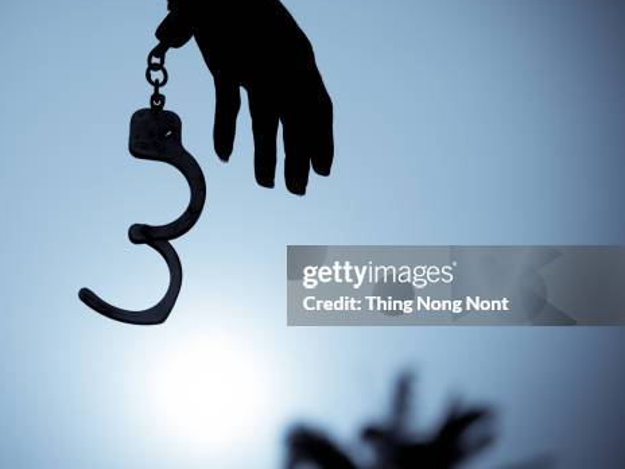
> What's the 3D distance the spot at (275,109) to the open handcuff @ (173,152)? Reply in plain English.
About 88 mm apart.
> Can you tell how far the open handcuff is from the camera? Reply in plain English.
856 mm.
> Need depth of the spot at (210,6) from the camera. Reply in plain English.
About 812 mm from the camera.
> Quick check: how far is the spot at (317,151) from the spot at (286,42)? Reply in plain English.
I'd say 90 mm.
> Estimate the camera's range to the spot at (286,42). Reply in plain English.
Approximately 841 mm.
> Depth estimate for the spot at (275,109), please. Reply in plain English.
It's roughly 842 mm from the lens.
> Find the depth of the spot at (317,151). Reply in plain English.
That's 860 mm.
